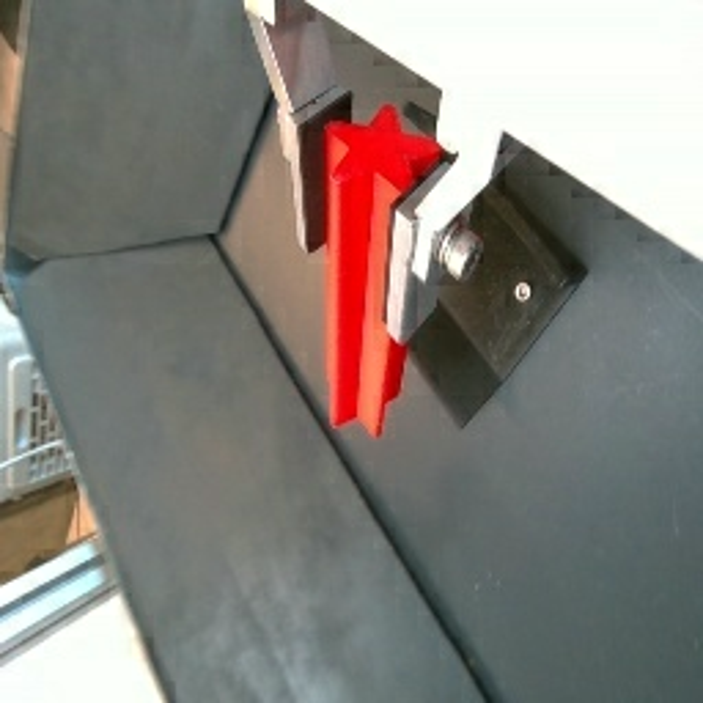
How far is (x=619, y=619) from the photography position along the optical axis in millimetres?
281

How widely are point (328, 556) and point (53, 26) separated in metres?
0.430

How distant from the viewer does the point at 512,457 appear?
312mm

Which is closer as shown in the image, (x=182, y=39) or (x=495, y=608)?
(x=495, y=608)

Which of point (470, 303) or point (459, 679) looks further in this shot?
point (459, 679)

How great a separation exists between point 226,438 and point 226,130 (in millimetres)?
225

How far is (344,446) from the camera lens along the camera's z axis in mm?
404

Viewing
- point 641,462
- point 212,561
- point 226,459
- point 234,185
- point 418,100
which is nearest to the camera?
point 641,462

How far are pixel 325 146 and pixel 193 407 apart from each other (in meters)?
0.331

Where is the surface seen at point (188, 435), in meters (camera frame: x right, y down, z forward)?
(-0.150, 0.061, 0.411)

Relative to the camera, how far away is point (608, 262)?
26.4cm

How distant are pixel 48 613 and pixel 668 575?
1.608 feet

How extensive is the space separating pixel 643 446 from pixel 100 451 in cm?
44.9

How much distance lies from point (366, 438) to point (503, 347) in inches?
5.55

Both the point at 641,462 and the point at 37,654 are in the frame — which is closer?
the point at 641,462

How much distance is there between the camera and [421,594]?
0.360 metres

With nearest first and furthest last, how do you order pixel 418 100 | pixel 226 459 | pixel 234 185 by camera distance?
pixel 418 100, pixel 226 459, pixel 234 185

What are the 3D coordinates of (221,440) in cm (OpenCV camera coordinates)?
(-11.7, 6.4, 40.8)

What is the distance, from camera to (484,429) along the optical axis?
322mm

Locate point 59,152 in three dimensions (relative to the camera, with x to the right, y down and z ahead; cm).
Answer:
(-29.0, -15.2, 43.3)

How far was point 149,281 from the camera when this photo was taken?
468 mm

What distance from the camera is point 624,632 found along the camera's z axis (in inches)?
11.03

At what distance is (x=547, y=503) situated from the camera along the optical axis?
30.0 centimetres
